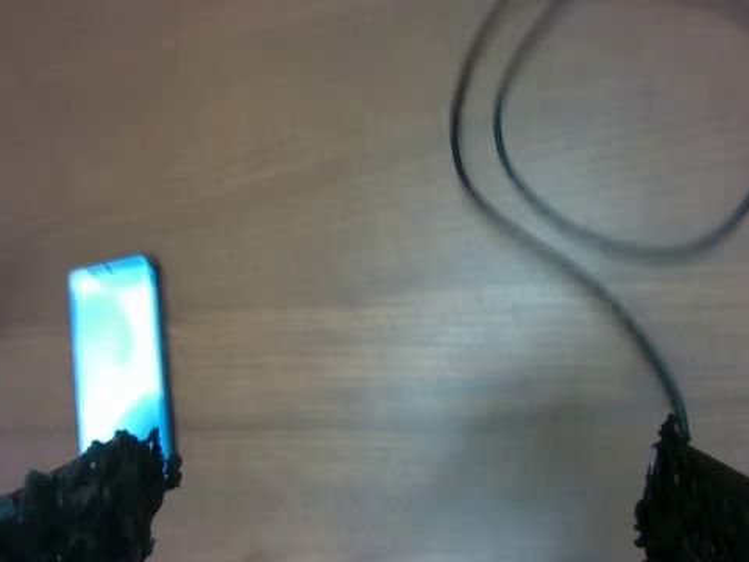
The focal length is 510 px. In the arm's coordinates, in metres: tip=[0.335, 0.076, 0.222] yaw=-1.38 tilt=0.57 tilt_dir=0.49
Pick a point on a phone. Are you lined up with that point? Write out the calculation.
Phone: at (119, 345)
Where the gripper would land: (479, 374)
Offset right in the image ≈ -0.265 m
Offset up in the image ≈ 0.016 m
Image right, in the arm's axes = (cos(yaw), sin(yaw)) = (cos(-1.38), sin(-1.38)) = (0.190, -0.982)
Image up, in the arm's axes = (-sin(yaw), cos(yaw)) = (0.982, 0.190)
Move = offset right * image right + offset up * image up = -0.265 * (0.190, -0.982) + 0.016 * (0.982, 0.190) = (-0.035, 0.263) m
Target = tip + move = (0.335, 0.076) + (-0.035, 0.263) = (0.300, 0.339) m
Length of the move = sqrt((-0.035)^2 + 0.263^2) = 0.265 m
Lined up (within 0.02 m)? 0.265 >= 0.02, so no
